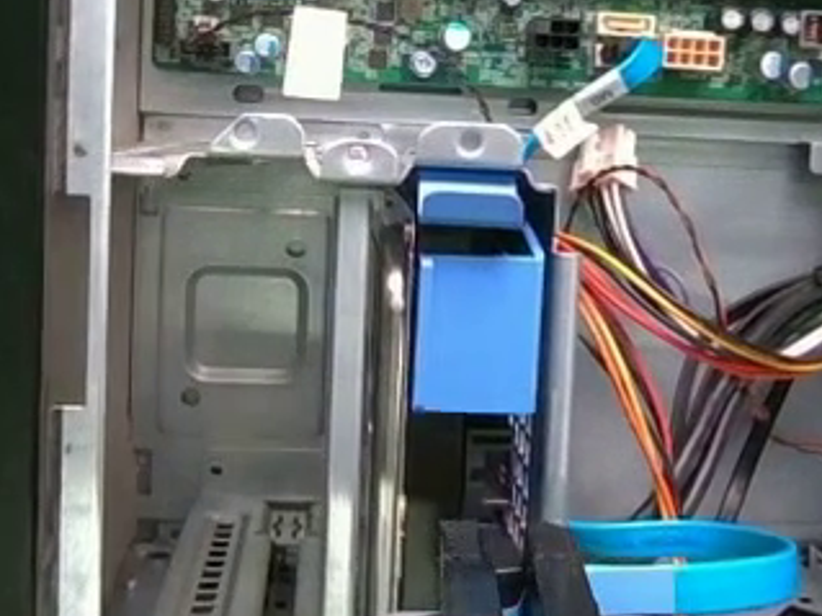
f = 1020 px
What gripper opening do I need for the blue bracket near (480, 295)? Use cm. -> 2.2 cm
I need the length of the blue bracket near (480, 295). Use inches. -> 1.6 in
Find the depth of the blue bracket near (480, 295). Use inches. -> 6.6 in
